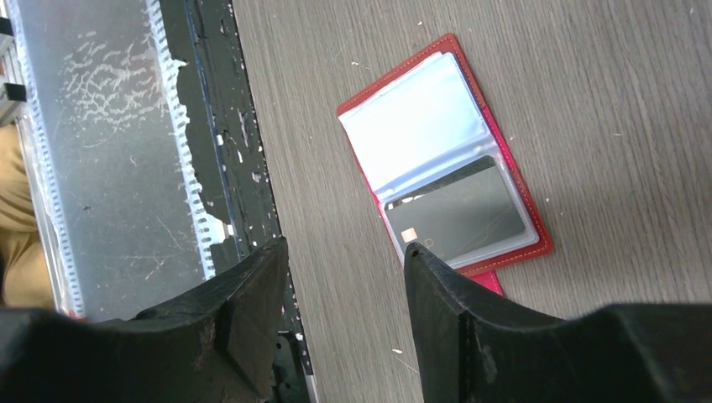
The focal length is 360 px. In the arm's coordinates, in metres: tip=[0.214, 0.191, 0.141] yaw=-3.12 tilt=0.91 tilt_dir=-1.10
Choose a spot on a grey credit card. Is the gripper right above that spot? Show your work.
Grey credit card: at (458, 216)
Where the gripper would land: (431, 218)
Gap right in the image ≈ 0.019 m
Gap up in the image ≈ 0.003 m
Image right, in the arm's axes = (cos(yaw), sin(yaw)) = (cos(-3.12), sin(-3.12)) = (-1.000, -0.022)
Image up, in the arm's axes = (-sin(yaw), cos(yaw)) = (0.022, -1.000)
Move = gap right × image right + gap up × image up = 0.019 × (-1.000, -0.022) + 0.003 × (0.022, -1.000) = (-0.019, -0.003) m
Goal = tip + move = (0.214, 0.191) + (-0.019, -0.003) = (0.195, 0.188) m
Distance to move = √((-0.019)² + (-0.003)²) = 0.019 m
Lined up (within 0.02 m)? 0.019 < 0.02, so yes
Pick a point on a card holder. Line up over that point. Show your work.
Card holder: at (431, 150)
Where the gripper would land: (431, 218)
Gap right in the image ≈ -0.001 m
Gap up in the image ≈ 0.048 m
Image right, in the arm's axes = (cos(yaw), sin(yaw)) = (cos(-3.12), sin(-3.12)) = (-1.000, -0.022)
Image up, in the arm's axes = (-sin(yaw), cos(yaw)) = (0.022, -1.000)
Move = gap right × image right + gap up × image up = -0.001 × (-1.000, -0.022) + 0.048 × (0.022, -1.000) = (0.002, -0.048) m
Goal = tip + move = (0.214, 0.191) + (0.002, -0.048) = (0.216, 0.143) m
Distance to move = √(0.002² + (-0.048)²) = 0.048 m
Already lined up (within 0.02 m)? 0.048 ≥ 0.02, so no
